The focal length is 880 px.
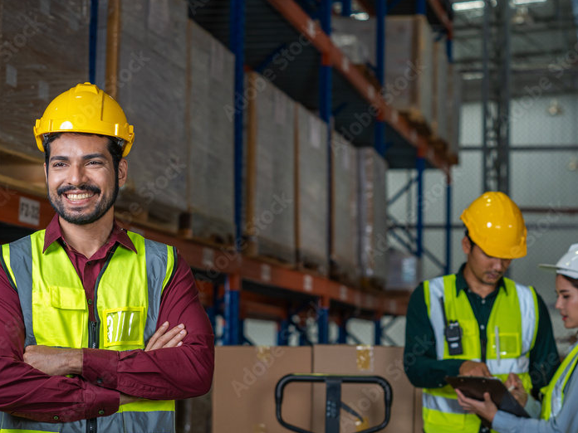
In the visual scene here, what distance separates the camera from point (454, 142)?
476 inches

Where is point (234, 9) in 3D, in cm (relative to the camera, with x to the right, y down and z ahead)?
(-37, -141, 606)

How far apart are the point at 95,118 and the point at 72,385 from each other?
718 mm

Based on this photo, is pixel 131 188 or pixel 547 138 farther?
pixel 547 138

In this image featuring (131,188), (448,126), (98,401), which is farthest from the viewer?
(448,126)

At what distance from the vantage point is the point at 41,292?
89.4 inches

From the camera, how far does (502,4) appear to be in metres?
14.0

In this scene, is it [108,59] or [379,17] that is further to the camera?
[379,17]

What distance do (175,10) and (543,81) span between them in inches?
692

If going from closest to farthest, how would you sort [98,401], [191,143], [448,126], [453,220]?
[98,401], [191,143], [448,126], [453,220]

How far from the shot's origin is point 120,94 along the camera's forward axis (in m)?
4.31

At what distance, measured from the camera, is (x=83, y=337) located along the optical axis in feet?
7.49

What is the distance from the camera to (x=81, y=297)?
2283 mm

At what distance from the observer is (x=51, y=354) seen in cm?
220

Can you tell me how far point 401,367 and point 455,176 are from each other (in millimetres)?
17149

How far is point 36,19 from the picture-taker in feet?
12.3

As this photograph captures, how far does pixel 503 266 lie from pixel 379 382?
70 cm

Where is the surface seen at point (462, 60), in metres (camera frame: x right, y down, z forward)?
(4.51, -4.08, 22.88)

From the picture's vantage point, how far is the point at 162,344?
2327mm

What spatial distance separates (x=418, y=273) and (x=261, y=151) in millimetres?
4579

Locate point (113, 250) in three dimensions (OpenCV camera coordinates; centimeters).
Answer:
(-47, 9, 239)

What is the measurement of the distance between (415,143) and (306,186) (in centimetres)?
397
